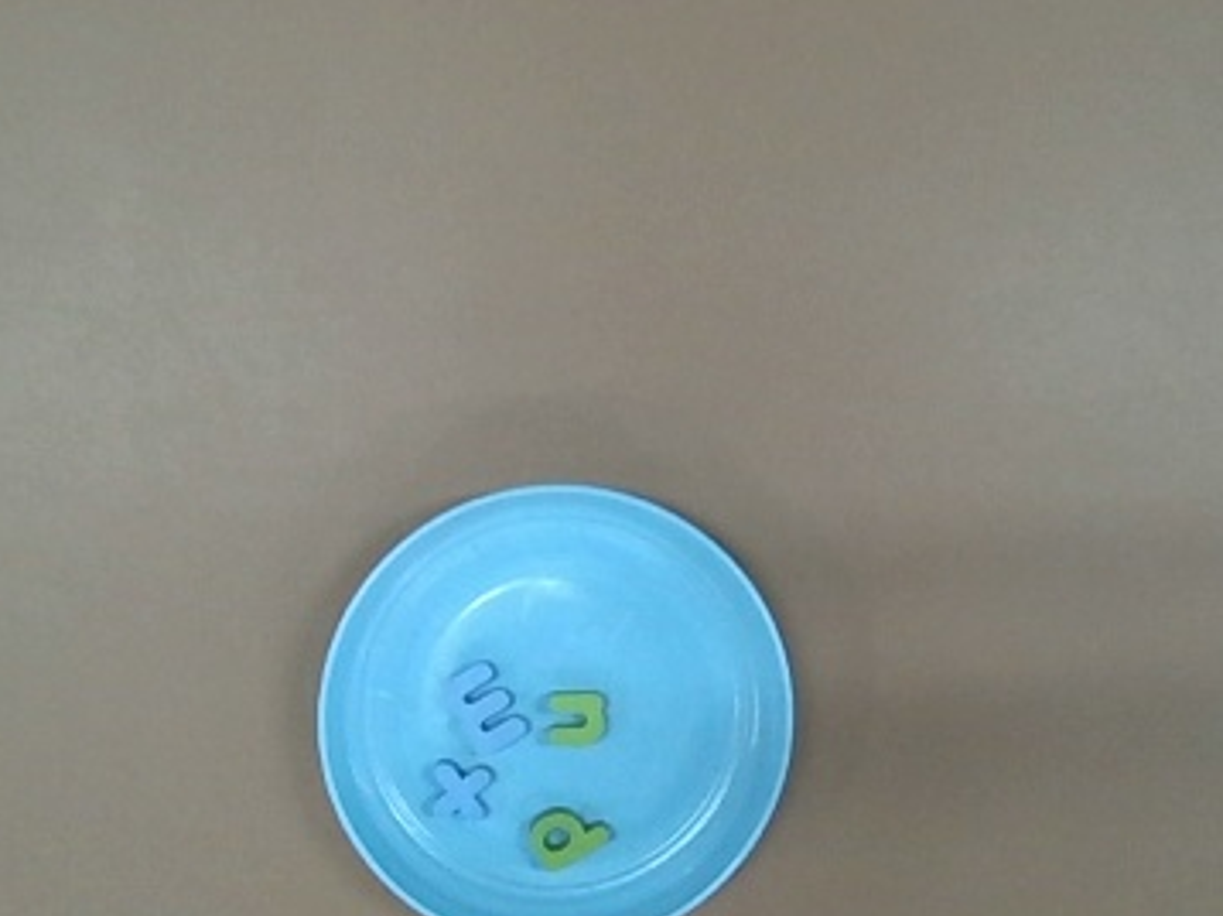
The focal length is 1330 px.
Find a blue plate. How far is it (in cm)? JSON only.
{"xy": [551, 681], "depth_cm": 57.6}
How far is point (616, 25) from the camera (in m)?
0.567
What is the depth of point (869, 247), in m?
0.583
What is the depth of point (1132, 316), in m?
0.595
